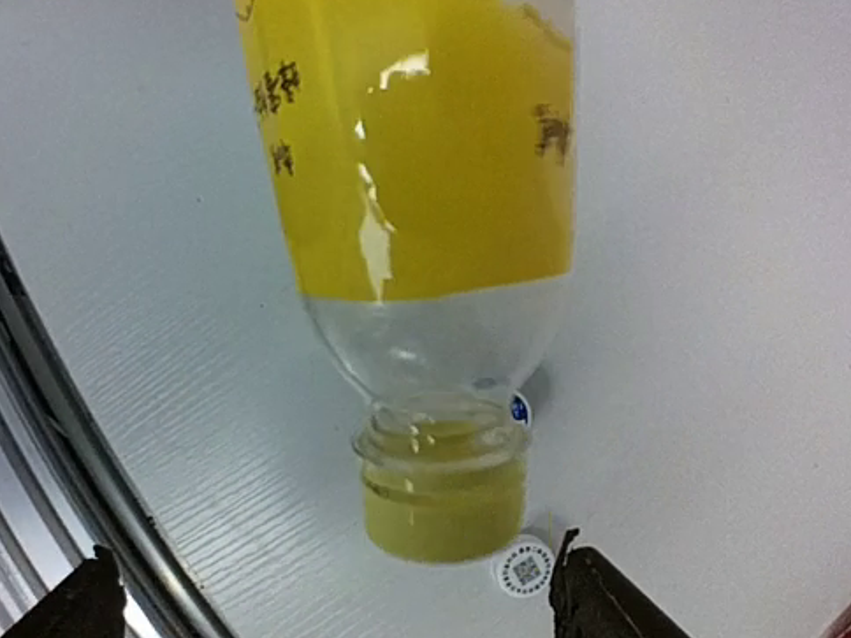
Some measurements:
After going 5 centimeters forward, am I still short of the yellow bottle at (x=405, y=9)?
No
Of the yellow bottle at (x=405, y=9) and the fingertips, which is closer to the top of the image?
The yellow bottle at (x=405, y=9)
